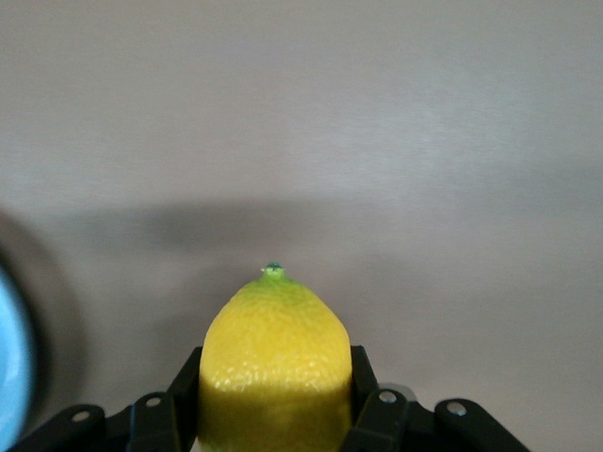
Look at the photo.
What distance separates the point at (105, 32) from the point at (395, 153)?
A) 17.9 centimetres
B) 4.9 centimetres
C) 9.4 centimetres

A

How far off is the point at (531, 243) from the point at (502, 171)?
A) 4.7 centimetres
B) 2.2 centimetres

A

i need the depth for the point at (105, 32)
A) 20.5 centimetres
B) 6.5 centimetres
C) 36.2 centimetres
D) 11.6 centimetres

A

